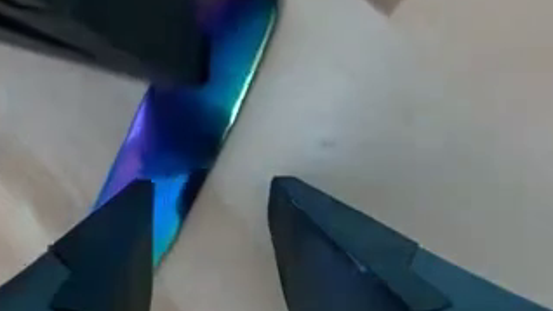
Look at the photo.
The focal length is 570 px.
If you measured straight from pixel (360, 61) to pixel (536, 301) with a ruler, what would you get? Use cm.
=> Straight line: 5 cm.
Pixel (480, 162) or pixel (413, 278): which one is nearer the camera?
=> Pixel (413, 278) is nearer.
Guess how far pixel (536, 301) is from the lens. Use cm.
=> It's 11 cm away.
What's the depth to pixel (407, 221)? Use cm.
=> Roughly 11 cm.
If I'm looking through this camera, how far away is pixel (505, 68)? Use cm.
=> Roughly 10 cm.
